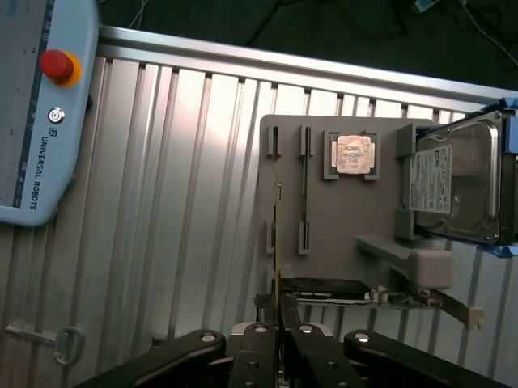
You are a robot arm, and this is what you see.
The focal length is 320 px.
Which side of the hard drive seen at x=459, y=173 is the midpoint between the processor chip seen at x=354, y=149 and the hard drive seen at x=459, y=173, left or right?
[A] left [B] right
[A] left
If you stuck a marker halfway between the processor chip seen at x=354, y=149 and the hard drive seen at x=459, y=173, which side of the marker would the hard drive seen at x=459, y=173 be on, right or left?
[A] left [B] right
[B] right
